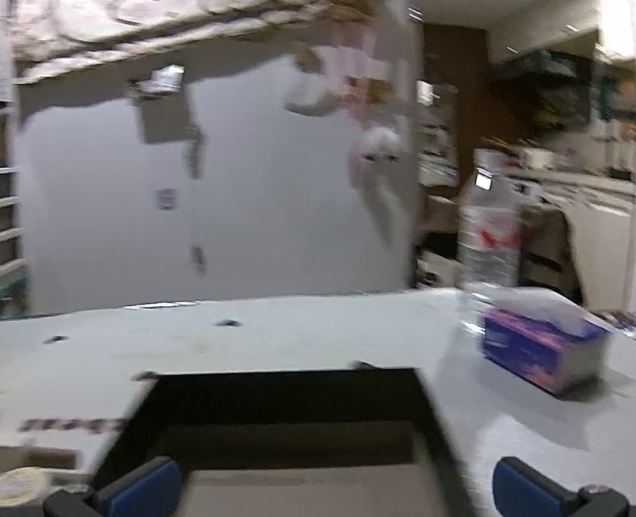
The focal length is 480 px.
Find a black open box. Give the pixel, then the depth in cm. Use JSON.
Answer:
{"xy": [284, 463], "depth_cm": 32.6}

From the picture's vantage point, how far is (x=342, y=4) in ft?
3.677

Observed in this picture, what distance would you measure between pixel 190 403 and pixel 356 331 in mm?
297

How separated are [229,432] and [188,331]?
300mm

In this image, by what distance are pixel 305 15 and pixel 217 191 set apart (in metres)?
0.516

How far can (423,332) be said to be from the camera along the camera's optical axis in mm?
580

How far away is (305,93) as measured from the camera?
1.210 meters

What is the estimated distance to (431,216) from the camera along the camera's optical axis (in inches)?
48.73

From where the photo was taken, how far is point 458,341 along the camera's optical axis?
0.550 m

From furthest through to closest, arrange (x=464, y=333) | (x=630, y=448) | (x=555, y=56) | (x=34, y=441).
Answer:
(x=555, y=56), (x=464, y=333), (x=34, y=441), (x=630, y=448)

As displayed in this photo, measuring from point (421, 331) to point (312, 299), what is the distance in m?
0.201

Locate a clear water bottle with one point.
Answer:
(490,234)

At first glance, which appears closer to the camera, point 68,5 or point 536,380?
point 536,380

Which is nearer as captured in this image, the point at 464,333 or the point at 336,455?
the point at 336,455

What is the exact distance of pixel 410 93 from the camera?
1.230m

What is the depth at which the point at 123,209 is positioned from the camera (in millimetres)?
1255

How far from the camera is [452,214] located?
47.96 inches

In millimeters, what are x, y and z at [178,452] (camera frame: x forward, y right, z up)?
(332, -106, -141)

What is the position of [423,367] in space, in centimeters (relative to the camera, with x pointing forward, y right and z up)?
(48.3, 10.9, -11.1)

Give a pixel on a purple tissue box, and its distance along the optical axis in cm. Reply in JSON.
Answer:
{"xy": [544, 348], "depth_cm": 40.7}
